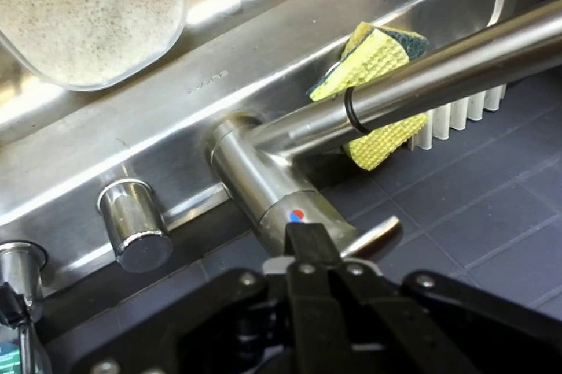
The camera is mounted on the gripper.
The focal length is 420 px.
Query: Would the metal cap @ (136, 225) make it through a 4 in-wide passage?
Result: Yes.
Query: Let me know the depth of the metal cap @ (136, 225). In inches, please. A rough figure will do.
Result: ~12 in.
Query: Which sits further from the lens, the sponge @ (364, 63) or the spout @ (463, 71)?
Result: The sponge.
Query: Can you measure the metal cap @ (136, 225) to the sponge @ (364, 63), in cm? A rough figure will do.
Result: ~20 cm.
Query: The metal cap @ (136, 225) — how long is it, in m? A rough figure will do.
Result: ~0.08 m.
